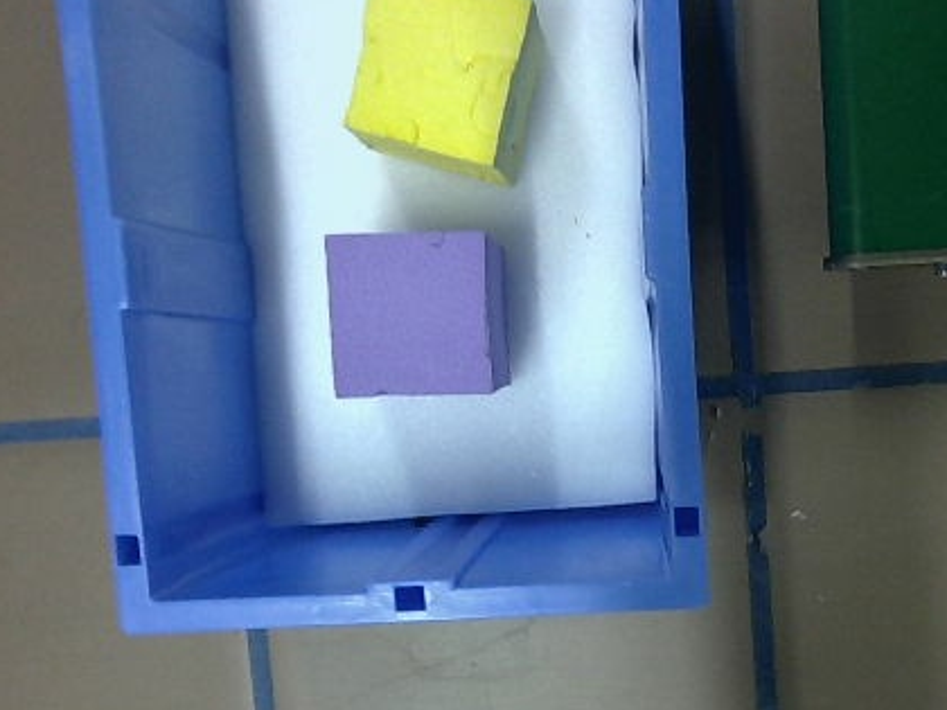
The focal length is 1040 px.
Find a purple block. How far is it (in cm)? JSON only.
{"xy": [416, 298], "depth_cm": 39.1}
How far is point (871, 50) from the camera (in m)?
0.39
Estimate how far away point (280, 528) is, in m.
0.46
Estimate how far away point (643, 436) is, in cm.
45.3
